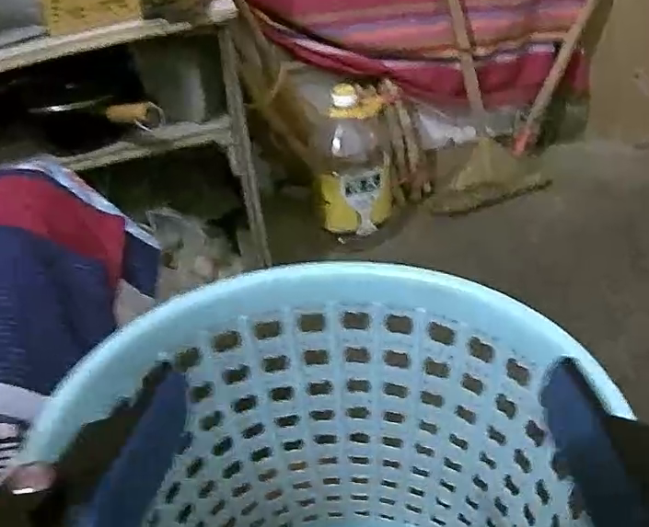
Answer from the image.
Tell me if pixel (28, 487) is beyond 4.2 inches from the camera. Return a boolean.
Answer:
False
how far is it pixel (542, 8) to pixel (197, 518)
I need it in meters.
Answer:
1.418 meters
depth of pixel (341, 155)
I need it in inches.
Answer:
43.8 inches
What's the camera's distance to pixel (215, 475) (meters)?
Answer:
0.325 meters
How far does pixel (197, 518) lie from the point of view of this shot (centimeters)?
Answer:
31.9 centimeters
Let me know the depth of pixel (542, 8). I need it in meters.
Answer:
1.287 meters
